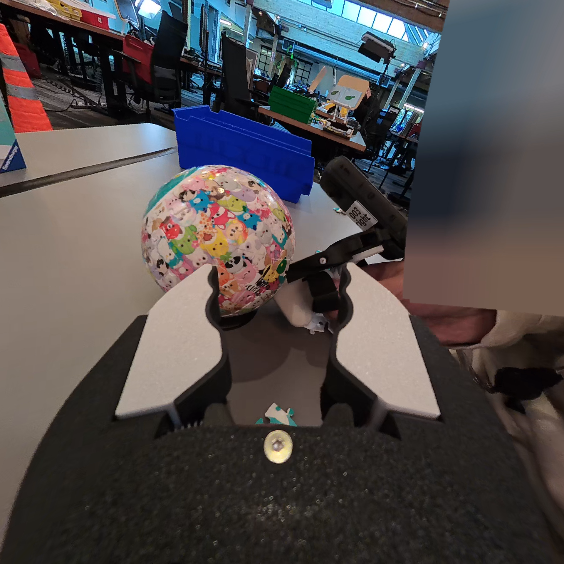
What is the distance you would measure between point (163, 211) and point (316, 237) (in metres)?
0.316

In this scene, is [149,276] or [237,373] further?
[149,276]

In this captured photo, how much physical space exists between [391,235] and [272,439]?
223 millimetres

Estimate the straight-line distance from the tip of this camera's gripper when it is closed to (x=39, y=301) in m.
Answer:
0.211

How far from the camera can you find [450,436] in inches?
2.13

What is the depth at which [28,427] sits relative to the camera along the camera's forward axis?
0.139 m

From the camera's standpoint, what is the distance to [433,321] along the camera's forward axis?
209 mm

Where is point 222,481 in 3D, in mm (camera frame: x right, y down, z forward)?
(-11, 37, 44)

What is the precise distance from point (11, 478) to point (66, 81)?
5.361 metres

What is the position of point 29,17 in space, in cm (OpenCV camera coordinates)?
(-187.6, -196.4, 175.9)

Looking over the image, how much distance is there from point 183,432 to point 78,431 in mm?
26

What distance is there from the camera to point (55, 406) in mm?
150

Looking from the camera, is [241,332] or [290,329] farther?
[290,329]

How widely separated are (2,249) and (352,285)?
12.83 inches

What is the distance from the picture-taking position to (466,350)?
0.925 ft

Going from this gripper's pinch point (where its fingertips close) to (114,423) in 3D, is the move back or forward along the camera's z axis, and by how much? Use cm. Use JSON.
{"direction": "back", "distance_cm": 8.7}

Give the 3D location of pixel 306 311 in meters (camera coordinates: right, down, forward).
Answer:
(0.023, 0.028, 0.226)

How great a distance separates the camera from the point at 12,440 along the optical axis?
0.133 meters

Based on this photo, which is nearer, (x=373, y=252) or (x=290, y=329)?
(x=373, y=252)

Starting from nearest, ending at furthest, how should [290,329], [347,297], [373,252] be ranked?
[347,297] → [373,252] → [290,329]

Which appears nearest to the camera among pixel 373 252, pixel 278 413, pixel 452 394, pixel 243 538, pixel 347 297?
pixel 243 538

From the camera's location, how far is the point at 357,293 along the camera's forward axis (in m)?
0.100

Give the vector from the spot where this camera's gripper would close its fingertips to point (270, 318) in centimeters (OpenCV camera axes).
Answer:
(-1.1, 4.9, 11.3)

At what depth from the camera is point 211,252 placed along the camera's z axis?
153 mm

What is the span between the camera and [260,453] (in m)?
0.048

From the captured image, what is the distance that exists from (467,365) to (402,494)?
310mm

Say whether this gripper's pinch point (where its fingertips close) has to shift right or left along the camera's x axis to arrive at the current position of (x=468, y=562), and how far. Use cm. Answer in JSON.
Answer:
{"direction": "right", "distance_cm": 3.0}
